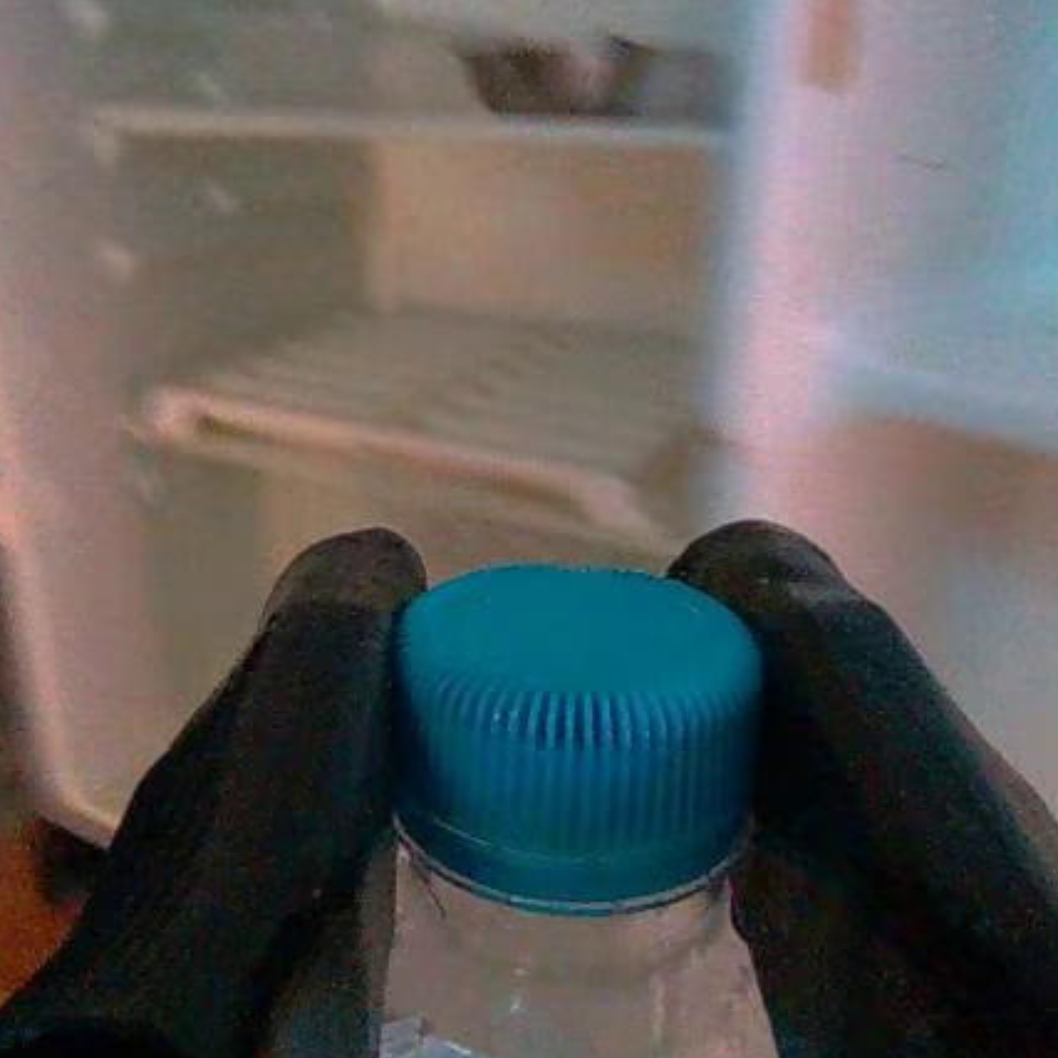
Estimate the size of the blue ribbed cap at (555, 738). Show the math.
Physical size ≈ 2.5 cm
Edges: (402, 738), (754, 738)
Size in the image = 754 - 402 = 352 px
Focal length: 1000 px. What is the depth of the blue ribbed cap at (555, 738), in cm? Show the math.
Distance = focal length × physical size / size in the image = 1000 × 2.5 / 352 = 7.1 cm
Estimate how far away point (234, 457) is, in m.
0.554
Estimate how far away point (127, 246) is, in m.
0.567
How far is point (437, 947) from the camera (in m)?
0.080
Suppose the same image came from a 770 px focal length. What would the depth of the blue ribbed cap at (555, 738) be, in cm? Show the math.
Distance = focal length × physical size / size in the image = 770 × 2.5 / 352 = 5.5 cm
